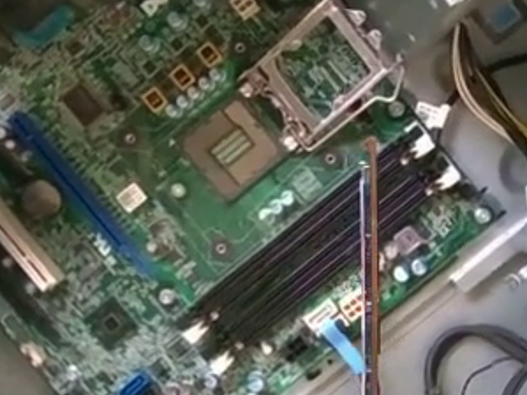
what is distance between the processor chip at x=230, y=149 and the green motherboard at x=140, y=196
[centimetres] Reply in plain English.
From the processor chip at x=230, y=149 to the green motherboard at x=140, y=196 it is 5.4cm.
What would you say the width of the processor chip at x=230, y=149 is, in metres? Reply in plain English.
The width of the processor chip at x=230, y=149 is 0.040m.
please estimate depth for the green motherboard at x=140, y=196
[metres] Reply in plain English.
Along the camera's viewing axis, the green motherboard at x=140, y=196 is 0.369m out.
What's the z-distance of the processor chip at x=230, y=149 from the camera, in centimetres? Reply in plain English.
The processor chip at x=230, y=149 sits 36.7cm from the camera.
